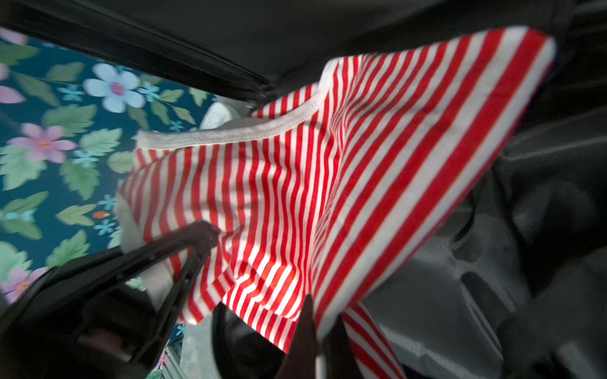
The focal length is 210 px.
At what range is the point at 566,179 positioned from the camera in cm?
15.0

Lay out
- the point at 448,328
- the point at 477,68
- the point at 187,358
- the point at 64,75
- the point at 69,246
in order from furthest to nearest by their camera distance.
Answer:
1. the point at 187,358
2. the point at 69,246
3. the point at 64,75
4. the point at 448,328
5. the point at 477,68

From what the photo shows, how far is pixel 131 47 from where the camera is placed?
0.185m

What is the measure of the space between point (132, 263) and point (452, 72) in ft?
0.591

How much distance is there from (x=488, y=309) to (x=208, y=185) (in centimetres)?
24.0

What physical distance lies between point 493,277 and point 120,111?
0.673 metres

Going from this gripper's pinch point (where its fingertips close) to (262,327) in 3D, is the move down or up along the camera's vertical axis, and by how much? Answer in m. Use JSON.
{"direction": "down", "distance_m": 0.050}

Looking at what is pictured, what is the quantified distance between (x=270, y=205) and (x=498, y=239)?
7.24 inches

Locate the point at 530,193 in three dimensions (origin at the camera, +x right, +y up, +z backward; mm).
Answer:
(166, -7, -164)

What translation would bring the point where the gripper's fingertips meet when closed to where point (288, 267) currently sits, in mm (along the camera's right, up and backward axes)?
(-18, -7, -61)

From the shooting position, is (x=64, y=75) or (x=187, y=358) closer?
(x=64, y=75)

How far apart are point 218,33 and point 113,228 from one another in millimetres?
541

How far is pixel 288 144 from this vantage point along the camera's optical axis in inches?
6.80

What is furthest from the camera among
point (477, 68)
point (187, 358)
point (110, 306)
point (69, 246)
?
point (187, 358)

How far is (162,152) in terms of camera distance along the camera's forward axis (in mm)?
163

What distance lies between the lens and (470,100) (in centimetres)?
8.1

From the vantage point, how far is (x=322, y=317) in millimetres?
76

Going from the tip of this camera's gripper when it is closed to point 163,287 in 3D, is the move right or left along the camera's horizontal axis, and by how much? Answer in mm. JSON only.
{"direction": "left", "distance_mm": 87}

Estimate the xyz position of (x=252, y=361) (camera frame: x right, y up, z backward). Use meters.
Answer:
(-0.079, -0.210, -0.267)

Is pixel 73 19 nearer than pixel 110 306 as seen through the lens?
No

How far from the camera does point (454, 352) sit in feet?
0.616

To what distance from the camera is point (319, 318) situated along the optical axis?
77 mm

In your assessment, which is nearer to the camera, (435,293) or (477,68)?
(477,68)

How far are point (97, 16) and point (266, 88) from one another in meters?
0.135

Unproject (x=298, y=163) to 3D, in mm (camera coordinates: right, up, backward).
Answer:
(-12, 15, -168)

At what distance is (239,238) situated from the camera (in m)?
0.155

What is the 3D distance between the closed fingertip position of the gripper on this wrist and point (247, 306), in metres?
0.091
